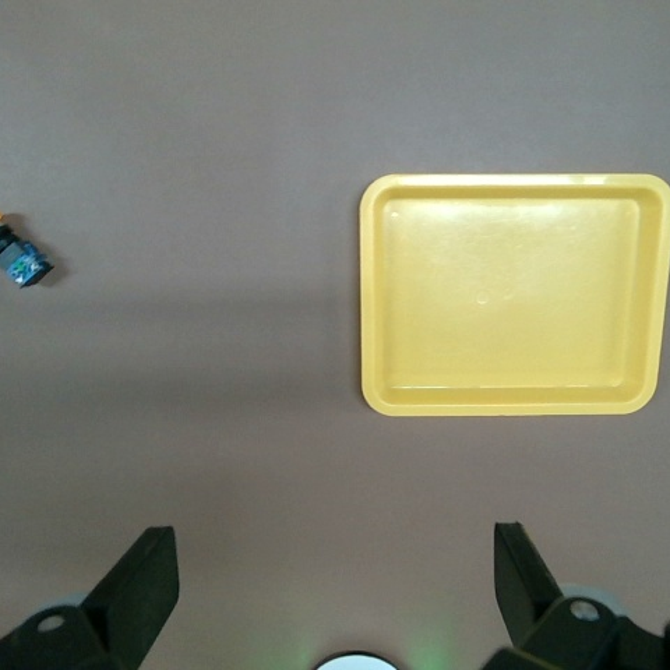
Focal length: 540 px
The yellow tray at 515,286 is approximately 333 mm in width.
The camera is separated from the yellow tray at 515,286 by 609 mm.
